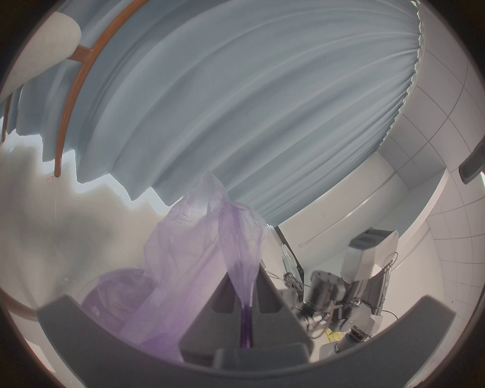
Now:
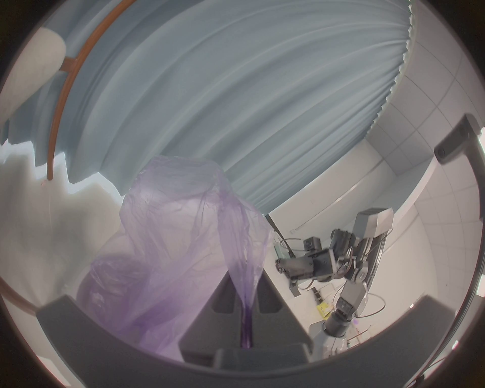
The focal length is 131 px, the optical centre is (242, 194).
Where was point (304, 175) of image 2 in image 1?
[316, 187]
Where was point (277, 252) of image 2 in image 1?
[285, 266]
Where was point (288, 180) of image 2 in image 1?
[301, 192]
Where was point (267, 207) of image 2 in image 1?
[277, 219]
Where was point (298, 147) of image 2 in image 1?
[313, 159]
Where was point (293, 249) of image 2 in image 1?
[302, 263]
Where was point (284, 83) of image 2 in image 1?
[307, 93]
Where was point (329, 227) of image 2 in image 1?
[338, 243]
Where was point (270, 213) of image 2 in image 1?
[279, 225]
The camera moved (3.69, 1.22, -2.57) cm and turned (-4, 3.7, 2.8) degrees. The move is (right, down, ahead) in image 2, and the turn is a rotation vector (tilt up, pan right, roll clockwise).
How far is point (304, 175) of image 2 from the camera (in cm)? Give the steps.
Same point in image 1: (316, 187)
Lens distortion: too large to triangulate
Depth by eye ≈ 167.0 cm
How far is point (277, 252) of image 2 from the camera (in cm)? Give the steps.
Same point in image 1: (285, 266)
Lens distortion: too large to triangulate
Depth by eye ≈ 174.4 cm
